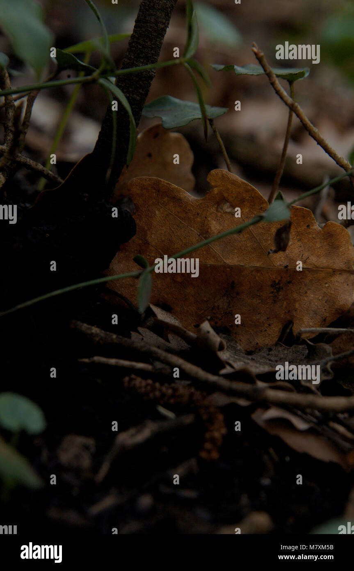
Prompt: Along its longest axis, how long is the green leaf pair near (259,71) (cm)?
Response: 3.8

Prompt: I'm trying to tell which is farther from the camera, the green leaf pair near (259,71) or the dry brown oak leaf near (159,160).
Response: dry brown oak leaf

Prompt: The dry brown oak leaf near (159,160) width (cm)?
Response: 3.6

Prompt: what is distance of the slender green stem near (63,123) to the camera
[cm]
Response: 31.4

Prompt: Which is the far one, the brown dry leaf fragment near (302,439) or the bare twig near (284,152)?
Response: bare twig

